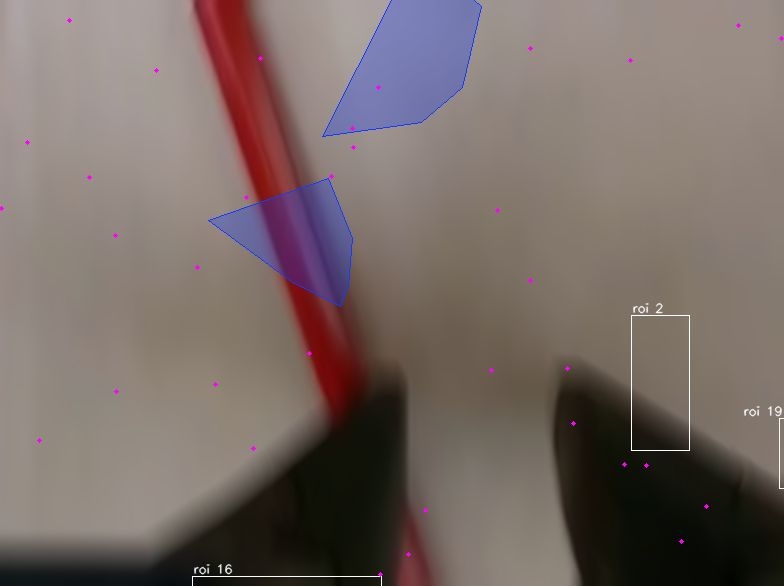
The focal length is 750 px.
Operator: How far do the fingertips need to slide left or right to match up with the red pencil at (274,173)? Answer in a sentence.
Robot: The left/right gap between the gripper fingers and the red pencil at (274,173) measures 2.9 cm to the left.
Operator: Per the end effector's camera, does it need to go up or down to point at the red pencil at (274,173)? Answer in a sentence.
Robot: Pointing the TCP at the red pencil at (274,173) means moving it in the image up.
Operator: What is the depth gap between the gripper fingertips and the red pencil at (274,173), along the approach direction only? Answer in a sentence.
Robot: To be level with the red pencil at (274,173), the gripper must still advance 1.1 cm.
